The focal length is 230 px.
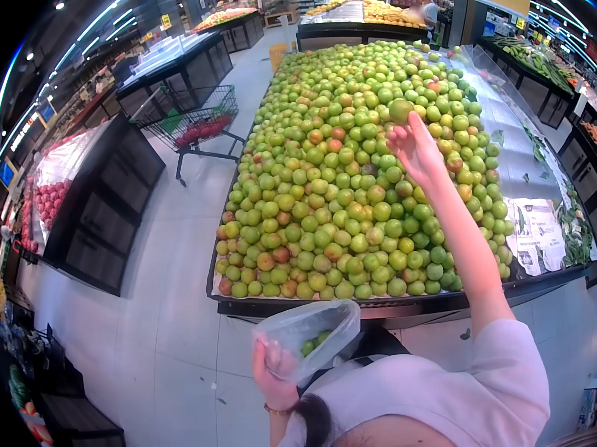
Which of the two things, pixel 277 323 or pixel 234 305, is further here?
pixel 234 305

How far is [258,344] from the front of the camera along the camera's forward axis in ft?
0.937

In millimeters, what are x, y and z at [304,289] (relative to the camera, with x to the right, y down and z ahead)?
(13, 144, 489)

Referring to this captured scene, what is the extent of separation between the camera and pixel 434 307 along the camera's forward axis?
1.706 ft

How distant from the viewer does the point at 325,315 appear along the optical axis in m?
0.460

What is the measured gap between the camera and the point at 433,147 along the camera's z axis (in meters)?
0.286

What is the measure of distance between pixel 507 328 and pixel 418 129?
0.980 feet

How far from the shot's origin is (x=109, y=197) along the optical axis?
1507 millimetres

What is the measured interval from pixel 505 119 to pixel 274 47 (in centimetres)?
254.4

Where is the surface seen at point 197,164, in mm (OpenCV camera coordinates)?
(-1016, -591, 2085)

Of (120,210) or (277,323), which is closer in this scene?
(277,323)

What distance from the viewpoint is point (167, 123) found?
1504 mm

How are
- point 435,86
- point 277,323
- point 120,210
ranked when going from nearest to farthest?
1. point 277,323
2. point 435,86
3. point 120,210

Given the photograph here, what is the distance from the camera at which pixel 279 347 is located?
0.291 m

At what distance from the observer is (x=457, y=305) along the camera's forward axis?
507 mm

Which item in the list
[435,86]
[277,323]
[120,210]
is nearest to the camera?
[277,323]

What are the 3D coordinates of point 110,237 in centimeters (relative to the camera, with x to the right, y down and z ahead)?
(-165.3, 10.3, 150.4)

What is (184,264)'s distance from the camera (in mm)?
1552

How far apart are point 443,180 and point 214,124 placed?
1.640 m

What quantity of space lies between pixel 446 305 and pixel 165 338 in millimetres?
1734

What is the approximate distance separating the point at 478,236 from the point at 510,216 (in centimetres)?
37.3

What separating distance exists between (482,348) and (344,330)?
0.271m
